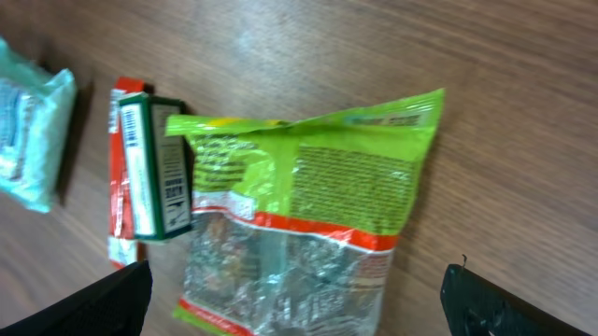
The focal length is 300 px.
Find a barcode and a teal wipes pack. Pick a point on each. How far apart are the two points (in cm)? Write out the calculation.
Barcode: at (129, 130), depth ≈ 18.7 cm
Teal wipes pack: at (38, 93), depth ≈ 22.8 cm
Difference in the image plane ≈ 9.8 cm
Depth difference = 22.8 - 18.7 = 4.1 cm
Straight-line distance = √(difference in the image plane² + depth difference²) = √(9.8² + 4.1²) = 10.6 cm
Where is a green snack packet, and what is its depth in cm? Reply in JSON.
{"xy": [306, 183], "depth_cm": 15.1}
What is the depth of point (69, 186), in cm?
26.6
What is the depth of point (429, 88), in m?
0.160
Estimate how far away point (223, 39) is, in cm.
19.8
